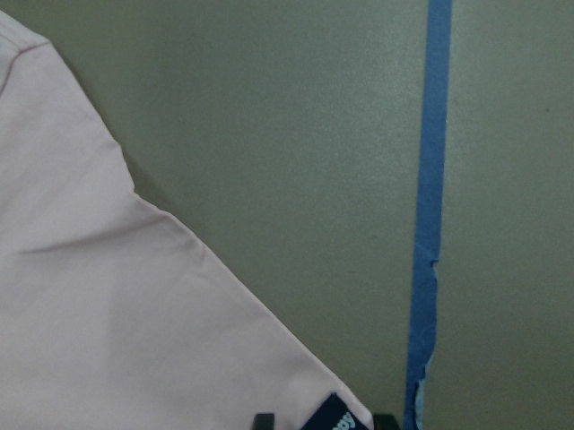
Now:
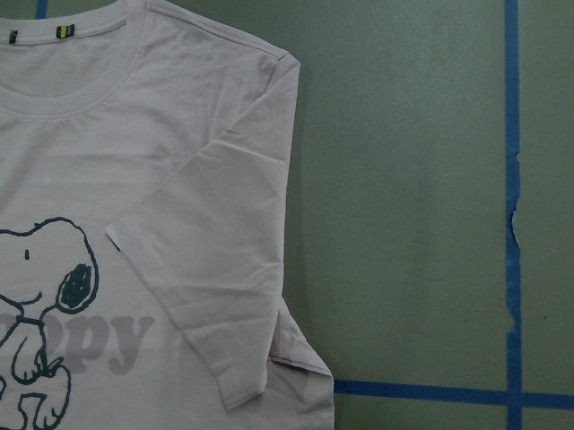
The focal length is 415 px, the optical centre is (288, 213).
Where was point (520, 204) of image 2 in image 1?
[435, 364]
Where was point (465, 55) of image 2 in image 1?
[358, 72]
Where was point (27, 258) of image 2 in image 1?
out of view
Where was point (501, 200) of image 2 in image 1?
[400, 351]
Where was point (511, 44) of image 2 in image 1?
[439, 60]
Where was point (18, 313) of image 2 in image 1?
out of view
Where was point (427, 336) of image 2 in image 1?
out of view
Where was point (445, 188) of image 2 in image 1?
[296, 317]
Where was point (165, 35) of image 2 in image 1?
out of view
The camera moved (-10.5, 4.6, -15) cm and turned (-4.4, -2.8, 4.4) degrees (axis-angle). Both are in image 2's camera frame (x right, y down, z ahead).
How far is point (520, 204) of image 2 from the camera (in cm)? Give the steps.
Same point in image 1: (435, 364)
Lens distortion: small
Corrected for the turn = (435, 364) rotated by (4.4, 2.8, -4.4) degrees = (464, 319)
Shift in y = 319 - 204 = 115 px
Pixels from centre = 319 - 213 = 106 px
Depth = (focal length · move down - pixels from centre · move ahead) / shift = (415 · 4.6 - 106 · (-15)) / 115 = (1909 - (-1590)) / 115 = 3499 / 115 = 30.4 cm
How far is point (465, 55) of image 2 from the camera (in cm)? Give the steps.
Same point in image 1: (358, 72)
Lens distortion: small
Corrected for the turn = (358, 72) rotated by (4.4, 2.8, -4.4) degrees = (369, 28)
Shift in x = 369 - 465 = -96 px
Pixels from centre = 369 - 288 = 81 px
Depth = (focal length · move right - pixels from centre · move ahead) / shift = (415 · (-10.5) - 81 · (-15)) / (-96) = (-4357.5 - (-1215)) / (-96) = -3142.5 / (-96) = 32.7 cm
